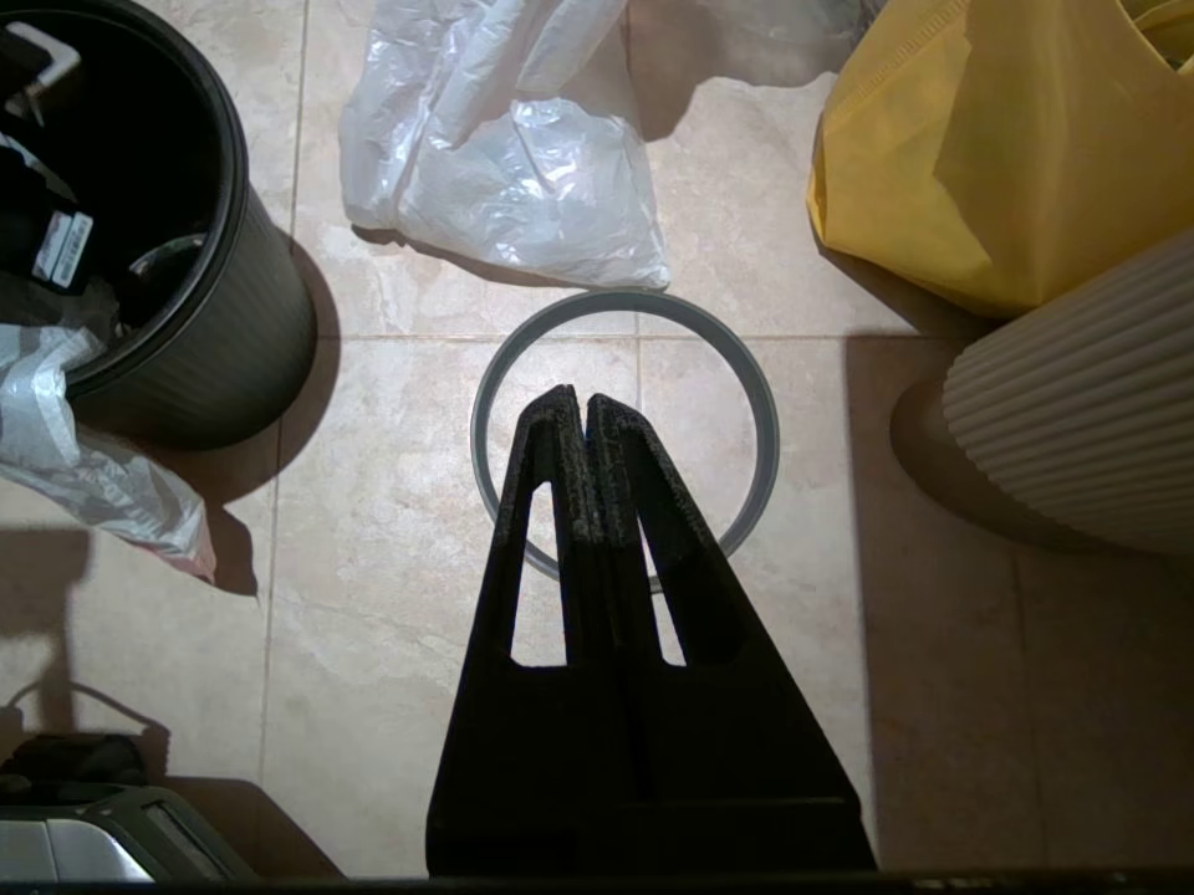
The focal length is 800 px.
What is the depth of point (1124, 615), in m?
0.65
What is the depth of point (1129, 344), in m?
0.41
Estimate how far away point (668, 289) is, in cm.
68.6
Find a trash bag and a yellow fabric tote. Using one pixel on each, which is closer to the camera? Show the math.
Trash bag: at (493, 147), depth ~ 60.9 cm
Yellow fabric tote: at (1029, 151), depth ~ 49.4 cm
Compare the depths: 49.4 < 60.9
Closer to the camera: yellow fabric tote
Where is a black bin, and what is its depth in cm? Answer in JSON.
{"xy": [199, 377], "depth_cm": 49.1}
